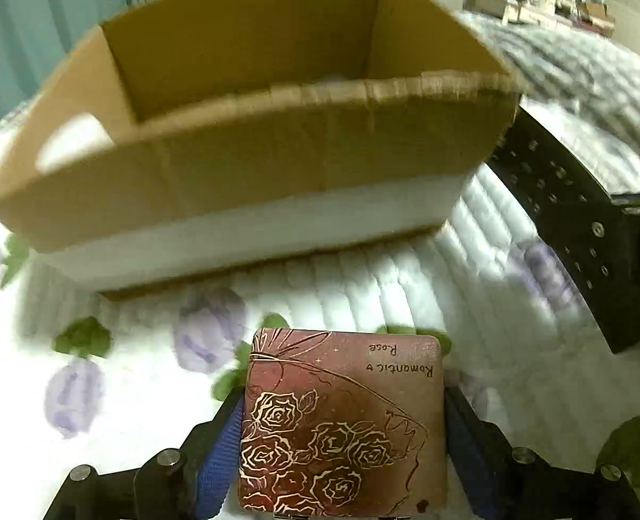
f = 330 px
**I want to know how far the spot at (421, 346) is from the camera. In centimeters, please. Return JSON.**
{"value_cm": 11.1}

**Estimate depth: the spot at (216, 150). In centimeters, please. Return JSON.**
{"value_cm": 9.6}

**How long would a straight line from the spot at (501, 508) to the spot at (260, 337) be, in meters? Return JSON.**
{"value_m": 0.096}

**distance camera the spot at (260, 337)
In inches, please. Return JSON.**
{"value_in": 4.6}

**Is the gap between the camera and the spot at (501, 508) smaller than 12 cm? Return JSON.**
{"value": true}

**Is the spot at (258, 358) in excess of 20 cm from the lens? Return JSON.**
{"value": false}

